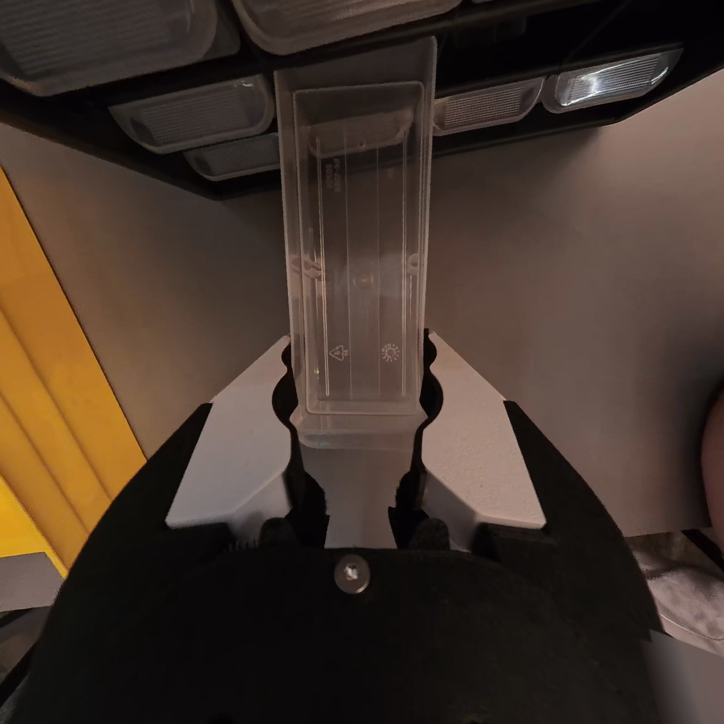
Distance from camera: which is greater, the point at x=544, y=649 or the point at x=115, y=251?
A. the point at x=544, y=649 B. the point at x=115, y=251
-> B
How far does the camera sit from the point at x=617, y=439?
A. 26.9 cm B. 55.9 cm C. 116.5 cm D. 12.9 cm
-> A
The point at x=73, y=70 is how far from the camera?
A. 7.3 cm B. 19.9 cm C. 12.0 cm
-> A
